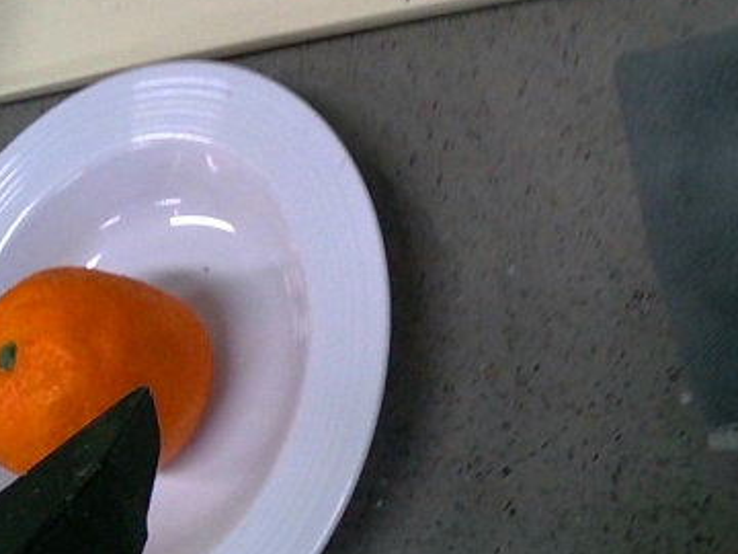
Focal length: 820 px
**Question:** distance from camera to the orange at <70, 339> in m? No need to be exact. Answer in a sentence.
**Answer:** The orange at <70, 339> lies at roughly 0.24 metres from the camera.

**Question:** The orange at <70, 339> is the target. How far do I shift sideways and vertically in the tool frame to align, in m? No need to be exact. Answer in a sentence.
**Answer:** Move the gripper 0.11 metres to the left and 0.08 metres down.

